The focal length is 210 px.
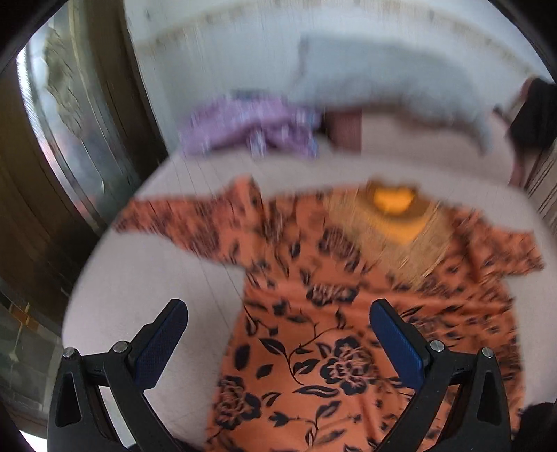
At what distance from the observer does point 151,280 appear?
36.1cm

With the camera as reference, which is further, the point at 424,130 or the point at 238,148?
the point at 238,148

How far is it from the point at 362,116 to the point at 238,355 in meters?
0.613

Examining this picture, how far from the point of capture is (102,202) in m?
0.675

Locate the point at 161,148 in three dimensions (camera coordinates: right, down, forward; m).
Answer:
(-0.600, -0.461, 0.916)

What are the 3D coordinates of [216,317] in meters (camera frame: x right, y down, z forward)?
(-0.096, 0.125, 0.308)

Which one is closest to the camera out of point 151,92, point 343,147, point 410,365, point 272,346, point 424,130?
point 410,365

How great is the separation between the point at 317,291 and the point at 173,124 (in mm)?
1115

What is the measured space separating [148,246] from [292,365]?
385 millimetres

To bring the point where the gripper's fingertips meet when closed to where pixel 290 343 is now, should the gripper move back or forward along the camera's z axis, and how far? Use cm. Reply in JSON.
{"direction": "forward", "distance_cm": 11.7}

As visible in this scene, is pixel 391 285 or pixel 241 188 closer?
pixel 391 285

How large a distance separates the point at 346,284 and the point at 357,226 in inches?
5.01

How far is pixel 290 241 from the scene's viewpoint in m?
0.359

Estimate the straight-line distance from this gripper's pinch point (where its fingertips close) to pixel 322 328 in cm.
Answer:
15.5

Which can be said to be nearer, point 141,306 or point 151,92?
point 141,306

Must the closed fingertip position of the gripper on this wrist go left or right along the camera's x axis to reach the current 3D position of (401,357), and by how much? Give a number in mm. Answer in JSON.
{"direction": "right", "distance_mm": 53}

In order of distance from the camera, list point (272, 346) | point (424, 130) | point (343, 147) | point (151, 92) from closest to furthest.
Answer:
point (272, 346) < point (424, 130) < point (343, 147) < point (151, 92)

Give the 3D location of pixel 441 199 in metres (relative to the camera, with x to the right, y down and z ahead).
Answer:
(0.457, -0.109, 0.457)

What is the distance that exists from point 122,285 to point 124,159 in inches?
27.13

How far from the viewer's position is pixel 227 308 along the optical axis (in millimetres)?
318

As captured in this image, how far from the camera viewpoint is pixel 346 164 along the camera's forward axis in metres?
0.557

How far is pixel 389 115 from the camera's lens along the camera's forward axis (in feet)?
1.457

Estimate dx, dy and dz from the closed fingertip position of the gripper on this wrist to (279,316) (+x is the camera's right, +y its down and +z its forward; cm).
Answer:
(0.3, 7.1, 14.3)

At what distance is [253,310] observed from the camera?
284 millimetres

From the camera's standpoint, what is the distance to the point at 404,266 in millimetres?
298

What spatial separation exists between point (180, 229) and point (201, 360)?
0.895 feet

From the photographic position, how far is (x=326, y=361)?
0.224 meters
